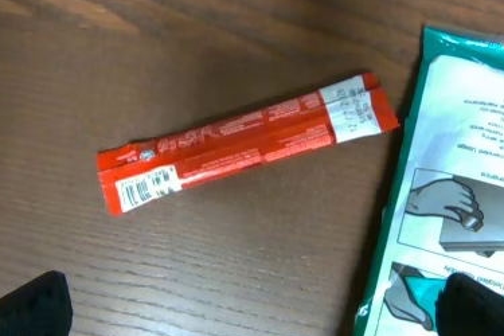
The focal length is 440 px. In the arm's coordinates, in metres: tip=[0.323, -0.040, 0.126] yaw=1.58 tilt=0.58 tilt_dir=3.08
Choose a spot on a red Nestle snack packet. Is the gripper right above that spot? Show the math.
Red Nestle snack packet: pixel (149, 168)
Spot straight below the gripper: (234, 238)
Gap right in the image: about -0.045 m
Gap up in the image: about 0.036 m
Image right, in the arm's axes = (cos(yaw), sin(yaw)) = (cos(1.58), sin(1.58)) = (-0.009, 1.000)
Image up, in the arm's axes = (-sin(yaw), cos(yaw)) = (-1.000, -0.009)
Move = gap right * image right + gap up * image up = -0.045 * (-0.009, 1.000) + 0.036 * (-1.000, -0.009) = (-0.036, -0.045) m
Goal = tip + move = (0.323, -0.040) + (-0.036, -0.045) = (0.287, -0.085) m
Distance to move = sqrt((-0.036)^2 + (-0.045)^2) = 0.058 m
Lined up (within 0.02 m)? 0.058 >= 0.02, so no
